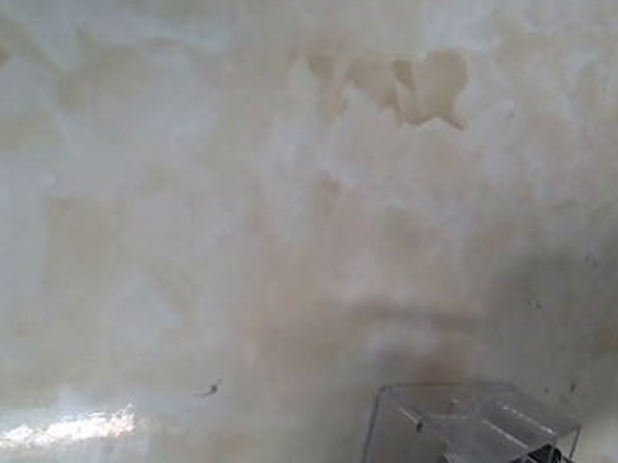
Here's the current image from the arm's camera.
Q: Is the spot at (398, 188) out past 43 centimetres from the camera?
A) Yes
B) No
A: B
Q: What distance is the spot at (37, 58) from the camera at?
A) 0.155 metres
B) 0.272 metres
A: A
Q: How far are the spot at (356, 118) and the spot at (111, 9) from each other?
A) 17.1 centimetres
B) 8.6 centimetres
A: B
